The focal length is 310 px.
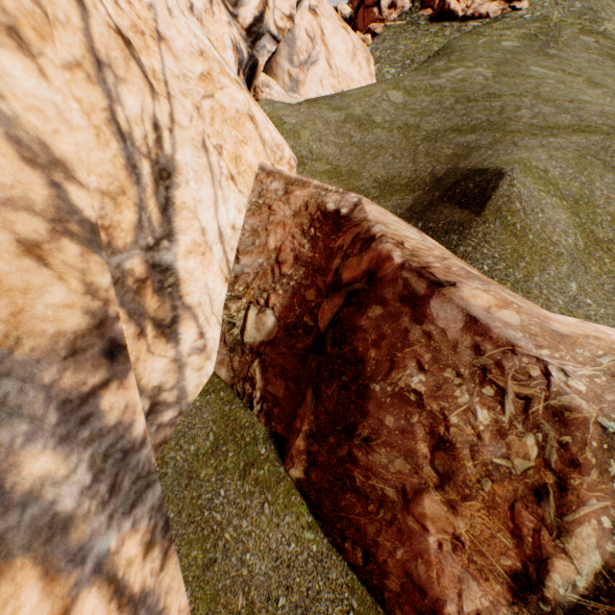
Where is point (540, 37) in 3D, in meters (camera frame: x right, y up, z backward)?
(14.65, 16.94, -19.33)

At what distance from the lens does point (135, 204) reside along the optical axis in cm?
469

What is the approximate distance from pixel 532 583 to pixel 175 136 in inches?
306

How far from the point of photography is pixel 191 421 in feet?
17.6

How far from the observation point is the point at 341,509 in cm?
379

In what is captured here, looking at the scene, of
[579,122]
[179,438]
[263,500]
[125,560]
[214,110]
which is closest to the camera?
[125,560]

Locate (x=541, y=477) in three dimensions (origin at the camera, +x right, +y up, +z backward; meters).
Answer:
(2.29, -1.66, -3.02)

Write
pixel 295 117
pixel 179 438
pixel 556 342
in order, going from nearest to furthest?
pixel 556 342
pixel 179 438
pixel 295 117

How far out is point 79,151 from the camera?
329cm

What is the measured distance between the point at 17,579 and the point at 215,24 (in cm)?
1410

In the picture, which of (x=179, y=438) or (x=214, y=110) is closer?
(x=179, y=438)

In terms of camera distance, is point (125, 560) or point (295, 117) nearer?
point (125, 560)

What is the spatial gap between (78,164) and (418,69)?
22665mm

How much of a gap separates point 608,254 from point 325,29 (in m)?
18.8

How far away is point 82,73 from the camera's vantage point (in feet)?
12.4

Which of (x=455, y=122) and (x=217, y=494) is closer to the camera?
(x=217, y=494)

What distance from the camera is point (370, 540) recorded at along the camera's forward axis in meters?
3.49

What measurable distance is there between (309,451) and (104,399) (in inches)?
103

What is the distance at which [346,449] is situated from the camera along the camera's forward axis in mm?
3949

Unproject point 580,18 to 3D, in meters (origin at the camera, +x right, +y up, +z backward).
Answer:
(18.43, 19.47, -20.73)

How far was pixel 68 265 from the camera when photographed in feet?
9.60

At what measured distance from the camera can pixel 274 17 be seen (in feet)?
42.4

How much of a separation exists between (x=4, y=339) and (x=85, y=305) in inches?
30.3
